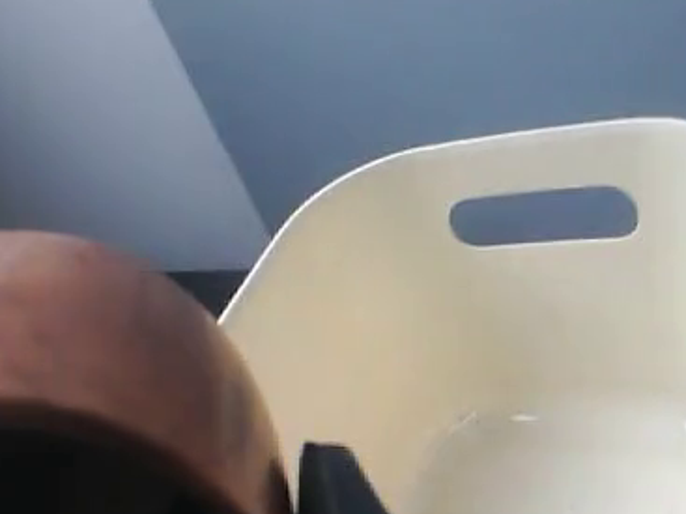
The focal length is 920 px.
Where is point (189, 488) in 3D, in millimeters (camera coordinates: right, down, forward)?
(-15, 23, 91)

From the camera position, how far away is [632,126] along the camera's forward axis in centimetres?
34.2

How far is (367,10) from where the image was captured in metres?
0.76

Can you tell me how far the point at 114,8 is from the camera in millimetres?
924

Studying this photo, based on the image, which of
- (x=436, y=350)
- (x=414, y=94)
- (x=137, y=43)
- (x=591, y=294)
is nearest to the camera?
(x=591, y=294)

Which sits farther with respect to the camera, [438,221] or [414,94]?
[414,94]

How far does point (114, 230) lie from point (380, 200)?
88.9 cm

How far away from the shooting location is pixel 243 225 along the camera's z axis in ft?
3.51

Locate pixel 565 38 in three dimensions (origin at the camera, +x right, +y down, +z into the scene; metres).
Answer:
(0.162, -0.160, 0.692)

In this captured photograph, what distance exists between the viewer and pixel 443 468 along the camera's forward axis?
16.95 inches

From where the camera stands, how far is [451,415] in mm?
447

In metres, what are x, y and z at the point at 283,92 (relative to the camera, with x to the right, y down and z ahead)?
(-0.056, -0.154, 0.863)

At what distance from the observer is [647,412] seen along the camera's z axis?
0.41m

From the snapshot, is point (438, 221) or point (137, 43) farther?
point (137, 43)

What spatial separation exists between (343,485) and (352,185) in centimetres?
28.8

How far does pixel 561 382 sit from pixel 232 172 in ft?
2.12

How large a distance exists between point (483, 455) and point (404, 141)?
0.45 meters

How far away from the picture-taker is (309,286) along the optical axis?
377 millimetres

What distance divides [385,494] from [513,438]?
0.217 ft

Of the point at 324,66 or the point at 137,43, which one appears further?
the point at 137,43

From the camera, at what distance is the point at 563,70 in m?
0.71

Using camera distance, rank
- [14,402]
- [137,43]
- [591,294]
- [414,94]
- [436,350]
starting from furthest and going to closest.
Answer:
[137,43] > [414,94] > [436,350] > [591,294] > [14,402]

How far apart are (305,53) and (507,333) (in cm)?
45.9
